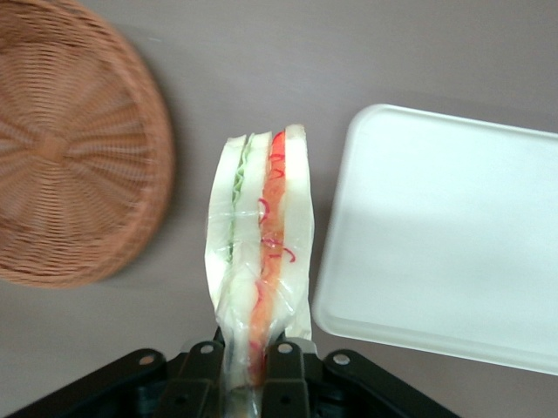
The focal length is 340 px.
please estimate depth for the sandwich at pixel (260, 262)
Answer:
0.142 m, roughly.
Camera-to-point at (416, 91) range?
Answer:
Somewhere near 0.347 m.
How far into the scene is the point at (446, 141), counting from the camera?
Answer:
It's 0.354 m away.
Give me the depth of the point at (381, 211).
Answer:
I'd estimate 0.373 m.
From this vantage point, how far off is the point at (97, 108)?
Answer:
The point at (97, 108) sits about 0.354 m away.
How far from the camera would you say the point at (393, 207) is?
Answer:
The point at (393, 207) sits about 0.372 m away.
